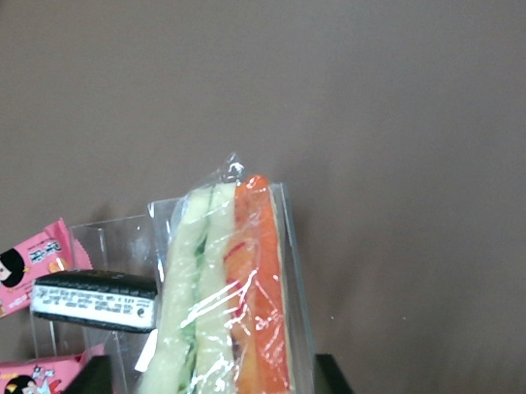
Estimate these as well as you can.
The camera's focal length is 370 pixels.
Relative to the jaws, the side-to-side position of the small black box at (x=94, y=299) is 7.6 cm to the left.
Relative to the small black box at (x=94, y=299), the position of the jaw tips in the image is lower.
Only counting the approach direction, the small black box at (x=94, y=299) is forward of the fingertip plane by 6.4 cm.
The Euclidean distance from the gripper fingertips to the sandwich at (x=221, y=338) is 2.9 cm.
